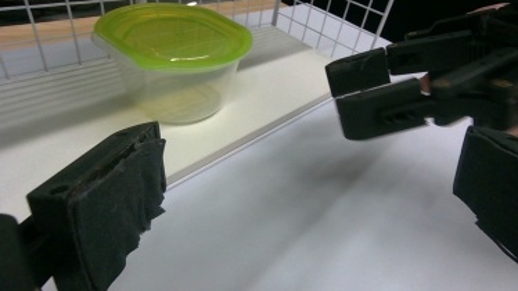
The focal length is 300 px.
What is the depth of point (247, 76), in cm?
31.1
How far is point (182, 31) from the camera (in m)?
0.25
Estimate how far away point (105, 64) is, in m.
0.28
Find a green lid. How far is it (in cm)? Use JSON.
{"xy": [172, 36], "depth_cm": 24.6}
